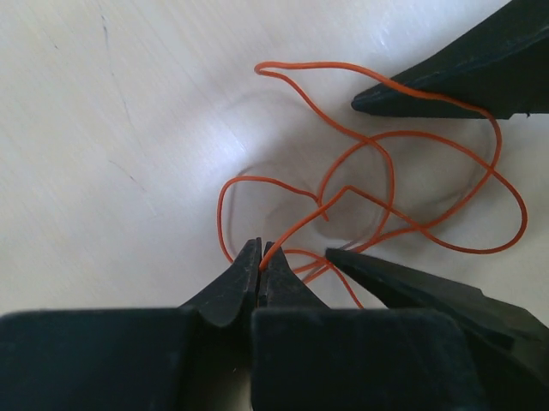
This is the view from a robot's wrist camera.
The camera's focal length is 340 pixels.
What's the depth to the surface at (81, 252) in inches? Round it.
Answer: 7 in.
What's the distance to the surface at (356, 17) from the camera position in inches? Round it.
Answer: 6 in.
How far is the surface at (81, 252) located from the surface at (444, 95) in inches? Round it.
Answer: 7 in.
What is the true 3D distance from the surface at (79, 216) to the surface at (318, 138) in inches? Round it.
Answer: 5 in.
